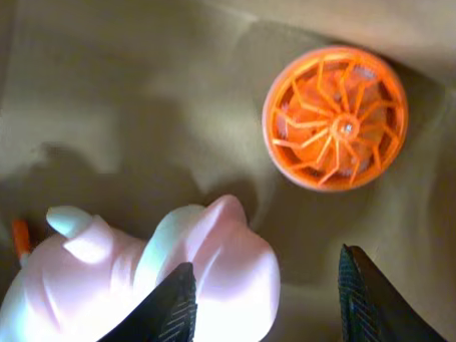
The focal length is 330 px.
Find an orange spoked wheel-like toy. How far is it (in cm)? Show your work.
Position in the image: (336, 109)
Edges: (263, 119), (407, 119)
Span in pixels = 407 − 263 = 144 px
Real span ≈ 5.1 cm
Depth = focal length × real span / span in pixels = 330 × 5.1 / 144 = 11.7 cm
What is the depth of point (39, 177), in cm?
14.8
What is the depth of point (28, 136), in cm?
14.4
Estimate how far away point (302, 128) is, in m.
0.12
